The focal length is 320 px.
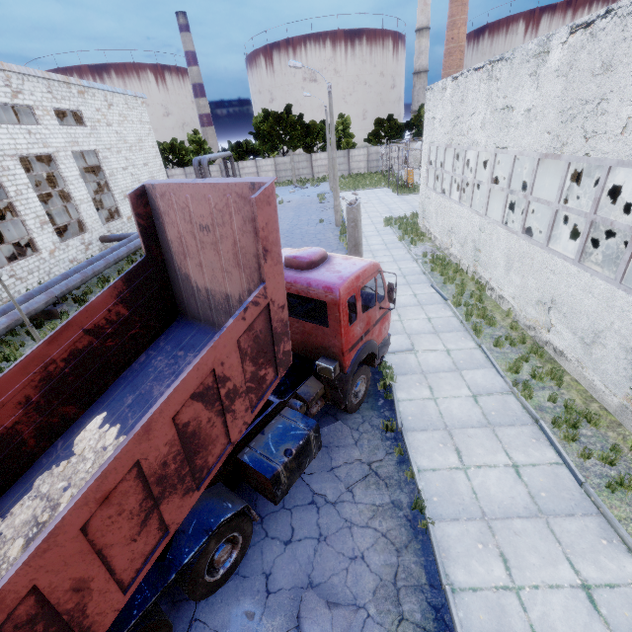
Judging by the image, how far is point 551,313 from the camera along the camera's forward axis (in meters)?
9.13

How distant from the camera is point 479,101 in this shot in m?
12.3

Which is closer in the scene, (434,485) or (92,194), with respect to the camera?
(434,485)

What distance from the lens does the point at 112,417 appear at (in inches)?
206

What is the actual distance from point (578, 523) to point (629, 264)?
532 centimetres

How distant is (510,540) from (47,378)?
804cm

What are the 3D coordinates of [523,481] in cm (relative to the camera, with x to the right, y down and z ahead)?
(409, 326, 622)

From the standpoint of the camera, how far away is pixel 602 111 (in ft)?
22.9

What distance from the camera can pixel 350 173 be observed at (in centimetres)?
5019

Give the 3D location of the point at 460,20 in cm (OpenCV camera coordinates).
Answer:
(2976, -6084, 6500)

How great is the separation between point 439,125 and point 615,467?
16.5m

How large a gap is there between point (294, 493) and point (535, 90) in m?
12.4

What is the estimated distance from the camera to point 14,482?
491 centimetres

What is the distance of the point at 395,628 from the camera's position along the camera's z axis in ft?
15.0

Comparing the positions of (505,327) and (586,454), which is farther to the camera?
(505,327)

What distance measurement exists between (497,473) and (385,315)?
160 inches

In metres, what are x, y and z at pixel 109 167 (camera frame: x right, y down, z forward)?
(-16.68, -11.99, 25.48)

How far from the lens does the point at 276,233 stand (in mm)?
4078

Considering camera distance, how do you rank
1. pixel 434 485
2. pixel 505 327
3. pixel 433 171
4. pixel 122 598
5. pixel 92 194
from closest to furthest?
1. pixel 122 598
2. pixel 434 485
3. pixel 505 327
4. pixel 433 171
5. pixel 92 194

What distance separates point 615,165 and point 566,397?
5.40m

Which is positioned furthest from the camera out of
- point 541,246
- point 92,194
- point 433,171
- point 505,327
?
point 92,194

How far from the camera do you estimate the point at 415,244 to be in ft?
60.8

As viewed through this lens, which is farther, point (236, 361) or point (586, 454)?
point (586, 454)
